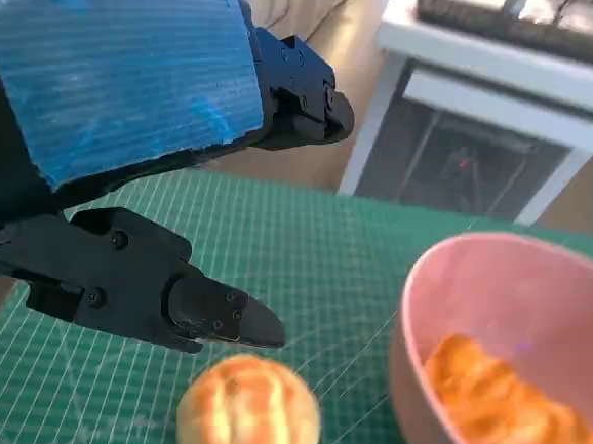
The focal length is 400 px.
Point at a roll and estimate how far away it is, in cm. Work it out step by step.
Pixel: (249, 419)
Opposite edges: (176, 422), (320, 422)
Size in the image = 320 - 176 = 144 px
Physical size ≈ 7.9 cm
Distance from the camera = focal length * physical size / size in the image = 400 * 7.9 / 144 = 21.9 cm
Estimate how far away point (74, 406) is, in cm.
23.6
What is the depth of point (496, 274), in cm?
29.4
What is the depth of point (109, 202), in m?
0.367
